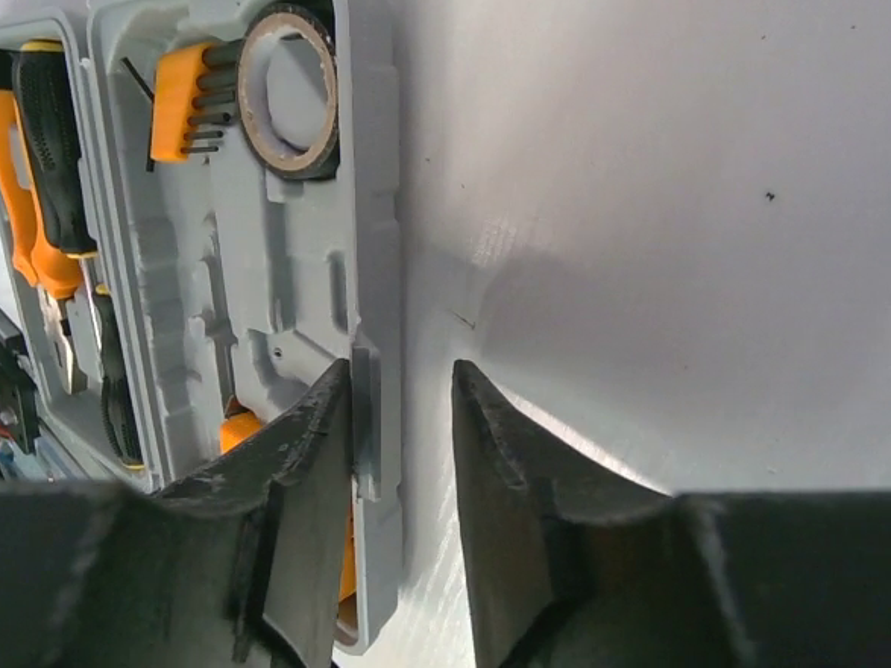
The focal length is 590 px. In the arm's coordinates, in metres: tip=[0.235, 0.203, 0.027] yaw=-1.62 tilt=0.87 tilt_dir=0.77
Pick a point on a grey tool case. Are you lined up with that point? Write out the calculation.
Grey tool case: pixel (248, 277)
Going straight down, the gripper lands at: (443, 349)
Offset right in the image ~ -0.063 m
Offset up in the image ~ 0.013 m
Image right, in the arm's axes = (cos(yaw), sin(yaw)) = (cos(-1.62), sin(-1.62)) = (-0.049, -0.999)
Image up, in the arm's axes = (-sin(yaw), cos(yaw)) = (0.999, -0.049)
Move = offset right * image right + offset up * image up = -0.063 * (-0.049, -0.999) + 0.013 * (0.999, -0.049) = (0.016, 0.062) m
Goal = tip + move = (0.235, 0.203) + (0.016, 0.062) = (0.251, 0.265) m
Length of the move = sqrt(0.016**2 + 0.062**2) = 0.064 m
Lined up (within 0.02 m)? 0.064 >= 0.02, so no
